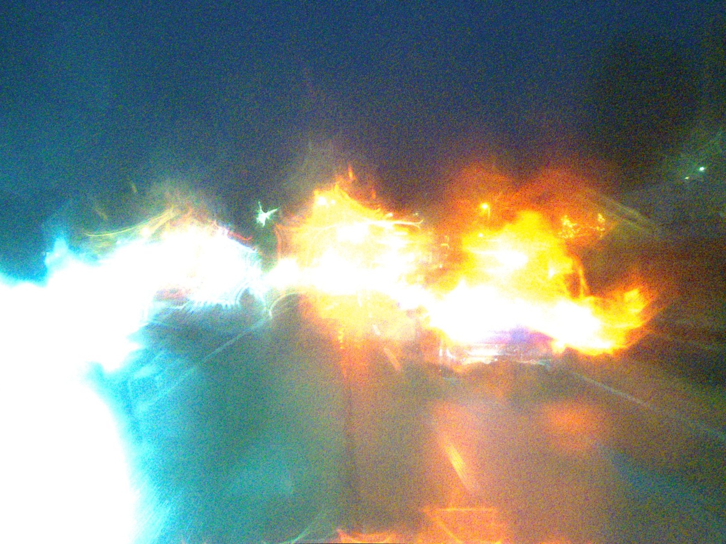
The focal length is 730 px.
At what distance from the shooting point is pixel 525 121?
27490 millimetres

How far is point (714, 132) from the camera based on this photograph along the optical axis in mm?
11680

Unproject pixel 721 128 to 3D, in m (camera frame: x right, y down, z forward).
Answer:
(5.63, -2.14, 11.62)

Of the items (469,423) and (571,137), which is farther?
(571,137)

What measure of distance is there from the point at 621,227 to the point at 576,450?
2197 cm

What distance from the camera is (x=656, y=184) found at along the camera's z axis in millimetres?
11945

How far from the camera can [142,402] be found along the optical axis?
315 inches

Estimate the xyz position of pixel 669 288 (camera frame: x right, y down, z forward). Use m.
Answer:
(10.07, 0.52, 24.32)

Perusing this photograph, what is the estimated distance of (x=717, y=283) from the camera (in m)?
22.4

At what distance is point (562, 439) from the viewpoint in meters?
6.76

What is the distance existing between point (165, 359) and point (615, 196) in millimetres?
23700

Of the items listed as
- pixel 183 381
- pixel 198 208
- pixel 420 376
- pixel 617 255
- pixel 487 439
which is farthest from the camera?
pixel 198 208

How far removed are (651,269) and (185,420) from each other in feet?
70.5

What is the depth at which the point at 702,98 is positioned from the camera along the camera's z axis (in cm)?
1171

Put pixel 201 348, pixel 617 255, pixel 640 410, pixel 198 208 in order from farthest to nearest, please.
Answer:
pixel 198 208 → pixel 617 255 → pixel 201 348 → pixel 640 410

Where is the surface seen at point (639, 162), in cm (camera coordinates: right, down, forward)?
(449, -169, 1202)

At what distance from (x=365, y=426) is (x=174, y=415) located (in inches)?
77.3

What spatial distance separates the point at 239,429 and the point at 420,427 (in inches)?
69.1

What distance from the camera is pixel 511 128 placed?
27.6 m

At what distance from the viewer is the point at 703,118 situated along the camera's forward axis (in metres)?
11.7

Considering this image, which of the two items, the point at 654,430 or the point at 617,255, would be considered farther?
the point at 617,255

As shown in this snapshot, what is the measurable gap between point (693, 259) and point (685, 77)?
13.3 m

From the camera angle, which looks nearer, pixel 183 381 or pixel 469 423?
pixel 469 423
